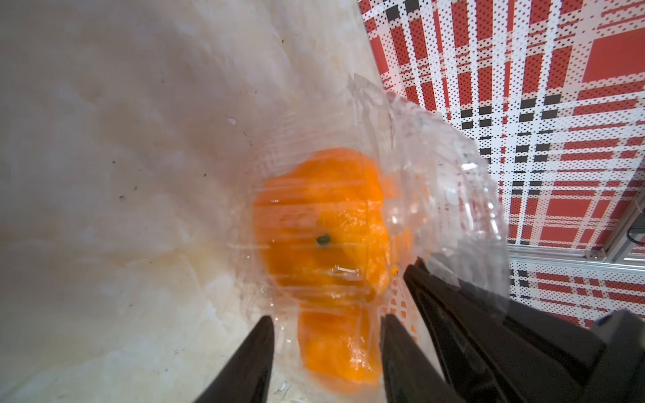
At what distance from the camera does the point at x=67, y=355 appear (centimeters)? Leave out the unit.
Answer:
9.9
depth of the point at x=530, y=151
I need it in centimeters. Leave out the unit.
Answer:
49.7
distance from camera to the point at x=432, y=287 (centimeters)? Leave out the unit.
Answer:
12.4
